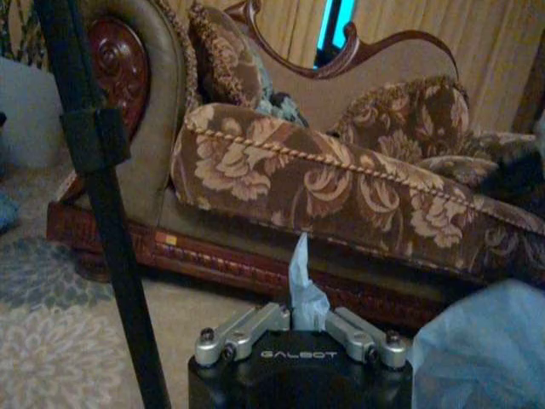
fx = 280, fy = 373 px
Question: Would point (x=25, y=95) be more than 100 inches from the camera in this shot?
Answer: no

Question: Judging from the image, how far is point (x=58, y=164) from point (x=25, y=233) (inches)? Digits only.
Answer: 22.9

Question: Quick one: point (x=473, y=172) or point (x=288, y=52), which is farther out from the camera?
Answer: point (x=288, y=52)

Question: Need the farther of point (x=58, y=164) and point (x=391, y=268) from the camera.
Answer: point (x=58, y=164)

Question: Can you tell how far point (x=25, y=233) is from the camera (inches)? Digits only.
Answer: 33.9

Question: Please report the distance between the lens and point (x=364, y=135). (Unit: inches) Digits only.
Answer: 54.2

